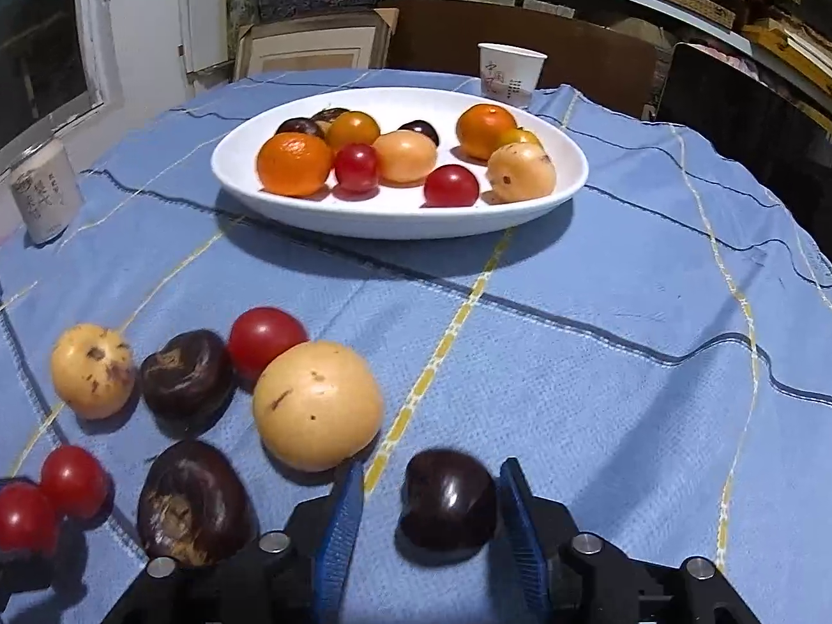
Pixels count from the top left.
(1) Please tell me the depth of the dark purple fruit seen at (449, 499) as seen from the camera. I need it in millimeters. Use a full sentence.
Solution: Along the camera's viewing axis, the dark purple fruit seen at (449, 499) is 99 mm out.
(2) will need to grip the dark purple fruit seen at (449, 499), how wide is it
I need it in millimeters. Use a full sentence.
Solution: To grasp the dark purple fruit seen at (449, 499), the gripper must open about 27 mm.
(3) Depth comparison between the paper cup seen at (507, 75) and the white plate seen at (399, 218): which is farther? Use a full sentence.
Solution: Of the two, the paper cup seen at (507, 75) and the white plate seen at (399, 218), the farther is the paper cup.
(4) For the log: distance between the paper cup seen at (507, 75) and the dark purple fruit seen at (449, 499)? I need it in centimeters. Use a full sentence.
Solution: The vector from the paper cup seen at (507, 75) to the dark purple fruit seen at (449, 499) has a length of 40.8 cm.
